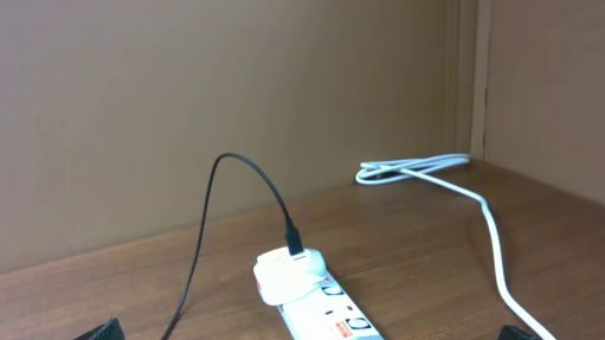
### The white plug at (x=290, y=275): how wide?
Just about 0.069 m.

### What's the distance from my viewpoint to the white plug at (x=290, y=275)?
It's 0.366 m away.

